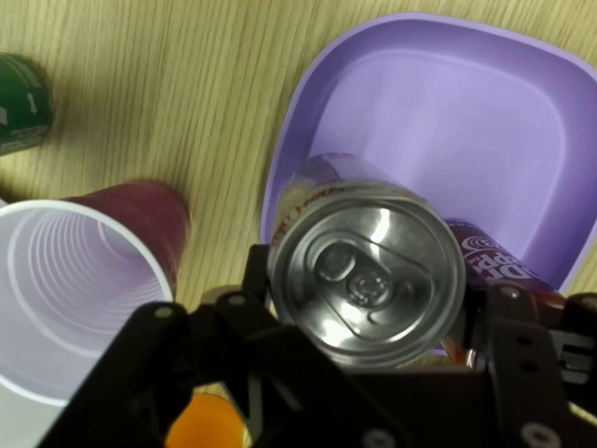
(1) For the log: distance between point x=499, y=180 and the purple tray near x=475, y=112?
Solution: 45 mm
(2) For the log: distance between point x=109, y=29 and point x=429, y=389?
Solution: 259 mm
(3) For the log: distance between point x=12, y=277 and point x=223, y=277?
Solution: 134 mm
(4) For the log: distance between point x=343, y=44 and point x=163, y=37?
Solution: 104 mm
(5) Distance of the purple tray near x=475, y=112 from the lens?
Solution: 278 mm
(6) I'd like the distance from the camera to point x=223, y=277.
Solution: 306 mm
(7) What's the depth of point x=163, y=37 in this frame?
Solution: 260 mm
(8) distance from camera to point x=499, y=180?
Solution: 291 mm
